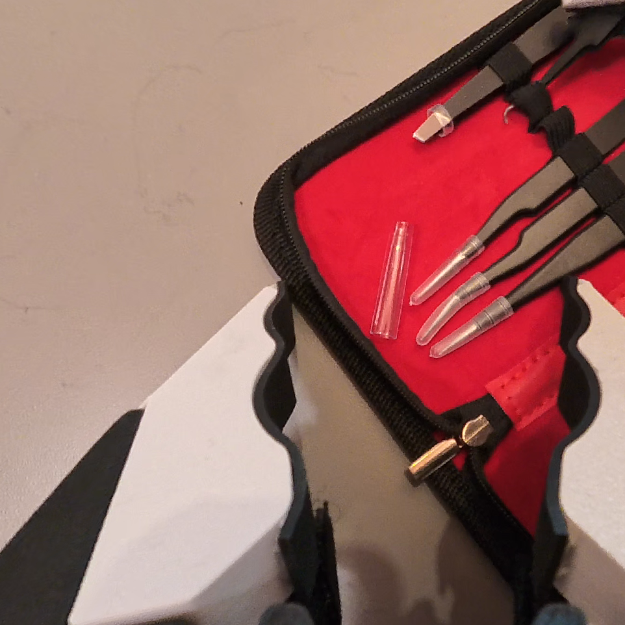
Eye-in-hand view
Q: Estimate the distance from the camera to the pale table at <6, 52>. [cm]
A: approx. 18.6 centimetres
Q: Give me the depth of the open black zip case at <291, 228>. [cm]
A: approx. 14.9 centimetres
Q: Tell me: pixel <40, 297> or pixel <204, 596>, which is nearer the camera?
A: pixel <204, 596>
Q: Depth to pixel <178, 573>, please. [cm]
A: approx. 6.8 centimetres
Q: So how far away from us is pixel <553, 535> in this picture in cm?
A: approx. 6.3 centimetres
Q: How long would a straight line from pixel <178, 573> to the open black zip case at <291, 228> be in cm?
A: approx. 9.8 centimetres
